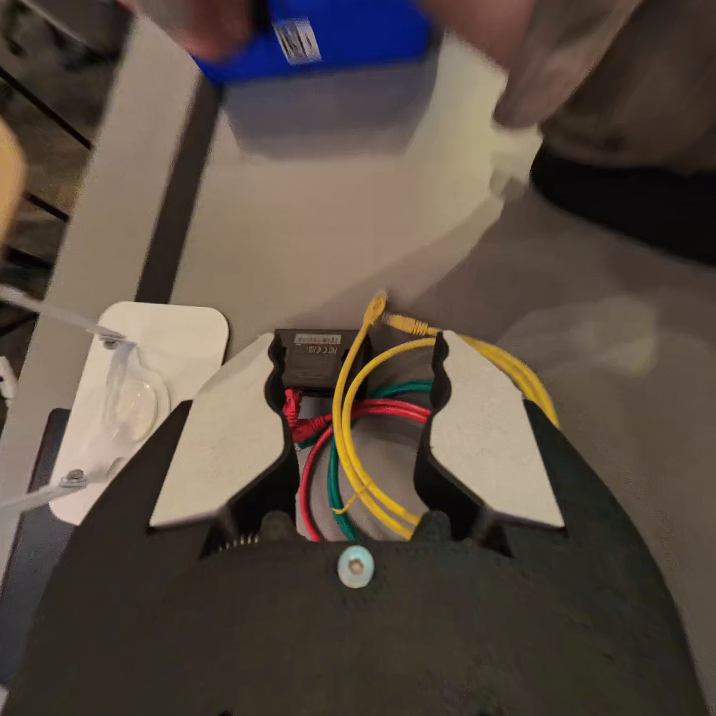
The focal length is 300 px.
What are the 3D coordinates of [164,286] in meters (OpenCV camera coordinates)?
(-0.212, -0.079, 0.330)

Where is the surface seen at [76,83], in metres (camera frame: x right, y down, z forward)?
(-1.621, -1.580, 1.731)

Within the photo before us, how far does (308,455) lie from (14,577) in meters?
0.337

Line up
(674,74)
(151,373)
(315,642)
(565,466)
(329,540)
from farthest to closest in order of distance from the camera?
(151,373)
(329,540)
(674,74)
(565,466)
(315,642)

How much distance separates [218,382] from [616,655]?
0.102 m

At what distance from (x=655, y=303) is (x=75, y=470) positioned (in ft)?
1.662

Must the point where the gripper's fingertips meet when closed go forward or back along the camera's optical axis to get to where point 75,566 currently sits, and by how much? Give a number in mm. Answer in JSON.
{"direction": "back", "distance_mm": 90}

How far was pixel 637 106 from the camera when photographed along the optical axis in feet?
0.534

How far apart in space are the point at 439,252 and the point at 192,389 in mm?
265

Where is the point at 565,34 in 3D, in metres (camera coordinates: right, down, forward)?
(0.092, -0.143, 0.133)

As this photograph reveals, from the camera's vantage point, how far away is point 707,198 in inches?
8.39

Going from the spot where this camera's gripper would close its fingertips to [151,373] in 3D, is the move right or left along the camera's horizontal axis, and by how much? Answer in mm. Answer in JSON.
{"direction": "left", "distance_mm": 207}

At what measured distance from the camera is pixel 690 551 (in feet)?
0.627

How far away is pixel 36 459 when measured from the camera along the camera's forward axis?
32.2cm

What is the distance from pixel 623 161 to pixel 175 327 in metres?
0.390

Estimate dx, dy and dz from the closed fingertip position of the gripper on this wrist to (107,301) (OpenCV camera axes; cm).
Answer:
(-28.6, -5.4, 20.1)

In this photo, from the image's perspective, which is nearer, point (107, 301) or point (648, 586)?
point (648, 586)

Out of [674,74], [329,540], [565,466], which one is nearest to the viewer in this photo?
[565,466]

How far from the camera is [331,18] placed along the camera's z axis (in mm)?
291

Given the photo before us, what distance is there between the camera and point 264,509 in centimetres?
6.9

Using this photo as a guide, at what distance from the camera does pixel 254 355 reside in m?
0.107

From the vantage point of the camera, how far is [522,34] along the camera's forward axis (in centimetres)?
14.6

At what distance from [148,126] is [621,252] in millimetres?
547

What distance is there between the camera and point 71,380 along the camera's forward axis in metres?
0.332

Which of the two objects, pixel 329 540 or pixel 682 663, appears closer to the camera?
pixel 682 663

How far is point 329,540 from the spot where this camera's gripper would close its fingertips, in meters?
0.187

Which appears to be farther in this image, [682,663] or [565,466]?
[565,466]
